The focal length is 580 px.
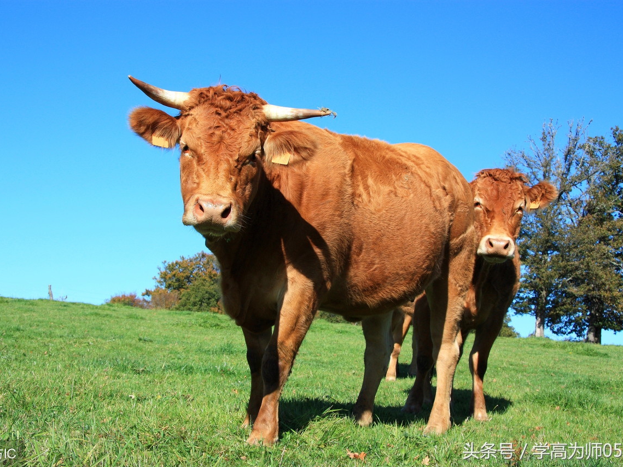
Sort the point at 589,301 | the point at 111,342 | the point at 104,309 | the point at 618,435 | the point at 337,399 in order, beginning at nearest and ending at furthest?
1. the point at 618,435
2. the point at 337,399
3. the point at 111,342
4. the point at 104,309
5. the point at 589,301

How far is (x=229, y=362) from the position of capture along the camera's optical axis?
10.4 m

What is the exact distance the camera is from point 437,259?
646 centimetres

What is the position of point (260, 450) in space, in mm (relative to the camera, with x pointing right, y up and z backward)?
(-370, -1573, -4187)

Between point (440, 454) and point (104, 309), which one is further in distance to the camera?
point (104, 309)

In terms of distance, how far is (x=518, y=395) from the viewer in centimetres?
927

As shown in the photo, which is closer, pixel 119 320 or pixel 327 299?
pixel 327 299

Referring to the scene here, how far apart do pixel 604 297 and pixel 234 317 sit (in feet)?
125

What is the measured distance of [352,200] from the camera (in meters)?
5.51

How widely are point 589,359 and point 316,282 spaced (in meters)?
17.2

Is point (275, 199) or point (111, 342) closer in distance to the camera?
point (275, 199)

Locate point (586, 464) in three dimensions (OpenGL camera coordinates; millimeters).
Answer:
(2136, -1798, -4522)

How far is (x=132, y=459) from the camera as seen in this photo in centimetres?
361

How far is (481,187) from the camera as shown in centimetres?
833

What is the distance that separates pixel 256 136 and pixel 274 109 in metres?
0.33

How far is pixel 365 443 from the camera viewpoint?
15.5 feet

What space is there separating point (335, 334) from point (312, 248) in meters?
16.0

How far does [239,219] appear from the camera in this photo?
169 inches

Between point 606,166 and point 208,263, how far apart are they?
32.9 metres

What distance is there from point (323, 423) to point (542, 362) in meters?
13.4

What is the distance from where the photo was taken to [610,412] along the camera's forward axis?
7.69 meters

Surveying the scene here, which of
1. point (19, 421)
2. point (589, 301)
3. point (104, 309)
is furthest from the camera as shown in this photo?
point (589, 301)

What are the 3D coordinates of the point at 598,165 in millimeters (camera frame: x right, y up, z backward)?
(20522, 4880, -41623)
